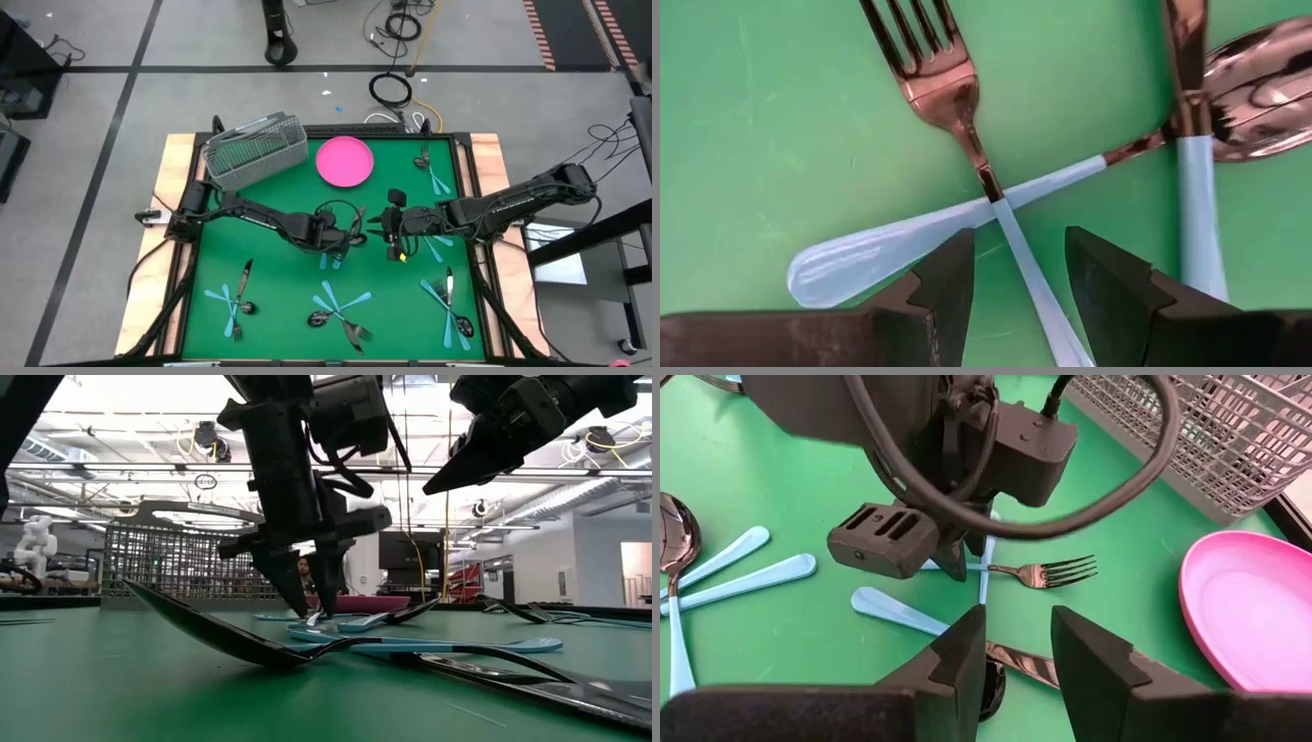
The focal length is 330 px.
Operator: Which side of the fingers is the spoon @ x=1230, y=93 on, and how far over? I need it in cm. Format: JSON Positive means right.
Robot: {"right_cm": 6.7}
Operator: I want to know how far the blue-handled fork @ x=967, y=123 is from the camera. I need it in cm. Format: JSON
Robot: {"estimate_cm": 10.8}
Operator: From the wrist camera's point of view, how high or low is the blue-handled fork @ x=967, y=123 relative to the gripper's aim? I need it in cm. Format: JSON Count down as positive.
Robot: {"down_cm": -3.8}
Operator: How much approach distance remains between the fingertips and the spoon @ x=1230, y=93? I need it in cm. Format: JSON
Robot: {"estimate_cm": 1.2}
